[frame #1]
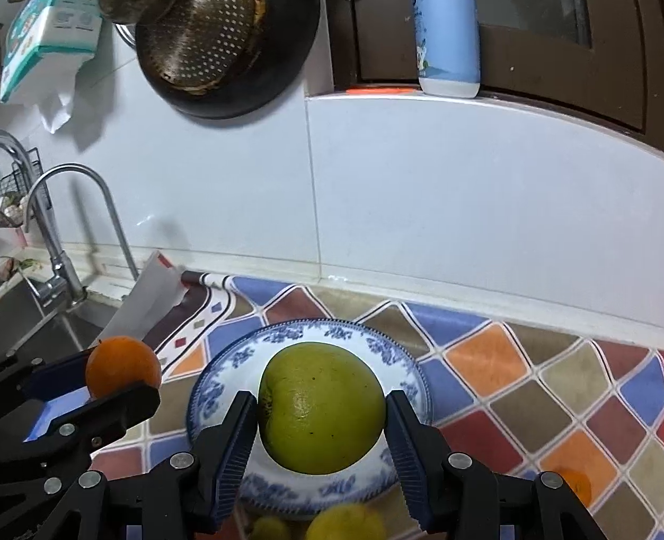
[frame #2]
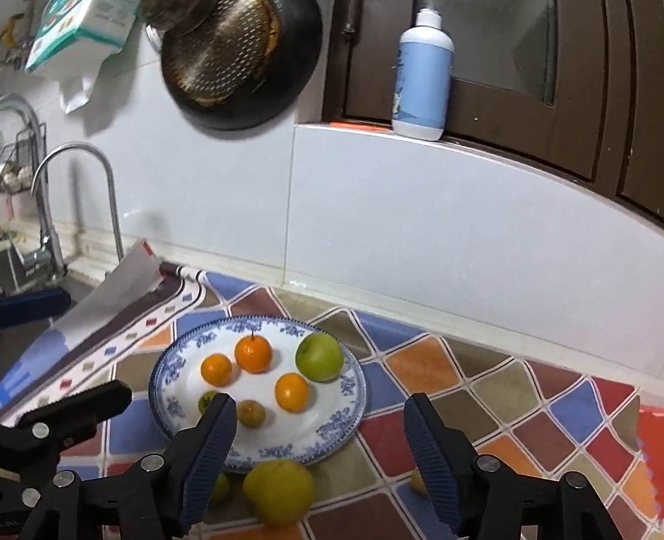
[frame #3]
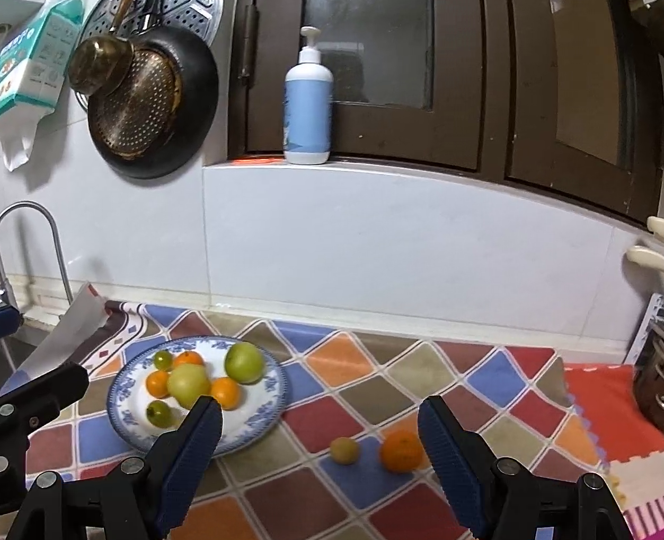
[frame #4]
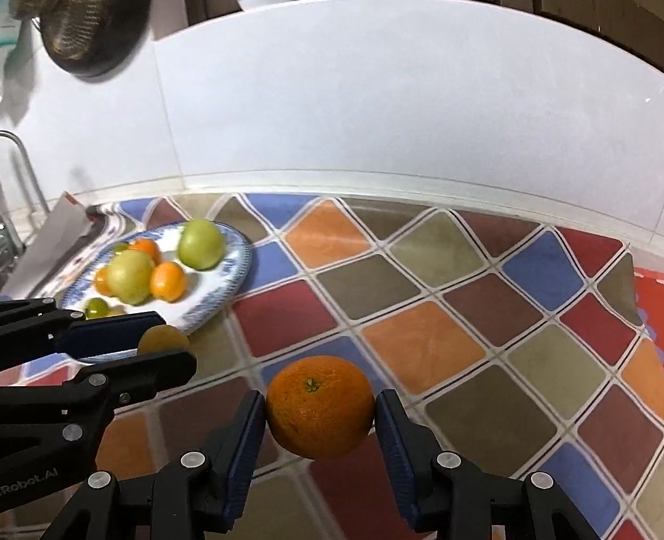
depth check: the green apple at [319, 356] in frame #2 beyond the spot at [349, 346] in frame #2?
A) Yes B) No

B

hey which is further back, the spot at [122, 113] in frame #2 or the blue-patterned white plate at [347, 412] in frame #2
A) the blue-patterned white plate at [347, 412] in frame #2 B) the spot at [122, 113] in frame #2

B

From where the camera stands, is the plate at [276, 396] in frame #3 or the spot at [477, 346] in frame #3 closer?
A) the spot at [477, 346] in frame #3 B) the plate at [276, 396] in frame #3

B

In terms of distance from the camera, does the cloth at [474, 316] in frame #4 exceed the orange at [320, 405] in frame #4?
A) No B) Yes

B

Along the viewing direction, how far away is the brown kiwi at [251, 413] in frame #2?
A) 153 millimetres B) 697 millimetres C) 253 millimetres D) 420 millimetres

C

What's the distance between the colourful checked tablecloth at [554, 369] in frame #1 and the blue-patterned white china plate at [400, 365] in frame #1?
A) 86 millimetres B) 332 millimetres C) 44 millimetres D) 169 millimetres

D

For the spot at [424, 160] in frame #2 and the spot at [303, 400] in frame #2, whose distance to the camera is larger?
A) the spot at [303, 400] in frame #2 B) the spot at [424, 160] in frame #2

B

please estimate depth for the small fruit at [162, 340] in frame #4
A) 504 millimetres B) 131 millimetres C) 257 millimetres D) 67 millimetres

B

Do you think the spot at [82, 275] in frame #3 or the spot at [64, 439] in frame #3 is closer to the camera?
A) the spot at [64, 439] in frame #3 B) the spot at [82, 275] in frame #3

A

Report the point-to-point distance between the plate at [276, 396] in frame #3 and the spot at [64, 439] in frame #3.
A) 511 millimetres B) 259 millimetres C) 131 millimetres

B

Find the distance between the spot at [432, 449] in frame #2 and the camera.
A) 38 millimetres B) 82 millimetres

B

